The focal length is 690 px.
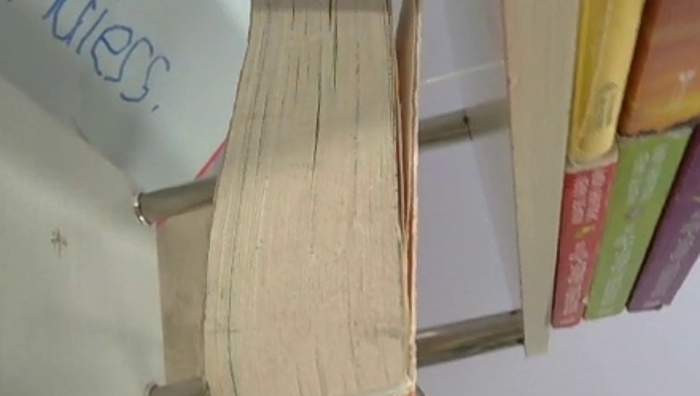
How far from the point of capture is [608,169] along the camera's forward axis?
0.21 metres

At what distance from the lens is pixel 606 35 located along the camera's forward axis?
0.500 feet

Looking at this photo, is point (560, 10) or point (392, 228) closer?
point (392, 228)

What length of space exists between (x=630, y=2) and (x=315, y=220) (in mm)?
93

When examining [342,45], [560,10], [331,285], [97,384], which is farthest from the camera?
[97,384]

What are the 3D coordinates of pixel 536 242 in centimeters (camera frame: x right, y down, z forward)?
(7.0, 1.7, 25.5)

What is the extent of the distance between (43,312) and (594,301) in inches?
12.19

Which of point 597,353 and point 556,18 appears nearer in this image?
point 556,18

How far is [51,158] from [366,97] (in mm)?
400

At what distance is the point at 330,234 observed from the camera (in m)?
0.09

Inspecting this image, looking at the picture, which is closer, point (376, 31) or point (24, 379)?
point (376, 31)

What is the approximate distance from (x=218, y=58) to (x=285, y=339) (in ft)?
1.76

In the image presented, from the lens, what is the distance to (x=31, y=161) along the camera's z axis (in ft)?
1.41

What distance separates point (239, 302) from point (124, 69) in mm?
474

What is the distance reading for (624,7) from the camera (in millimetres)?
145

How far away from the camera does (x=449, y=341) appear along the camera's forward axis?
1.455 feet

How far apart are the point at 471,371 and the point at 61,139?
0.52m

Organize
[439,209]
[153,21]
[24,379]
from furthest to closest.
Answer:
[439,209], [153,21], [24,379]

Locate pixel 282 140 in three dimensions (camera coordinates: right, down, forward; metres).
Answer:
(-0.010, -0.008, 0.100)

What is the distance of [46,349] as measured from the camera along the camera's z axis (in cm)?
39.1

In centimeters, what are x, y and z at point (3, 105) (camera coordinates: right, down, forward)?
(-20.6, -5.4, 41.8)

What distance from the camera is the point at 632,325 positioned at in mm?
756

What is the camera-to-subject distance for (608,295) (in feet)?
1.10
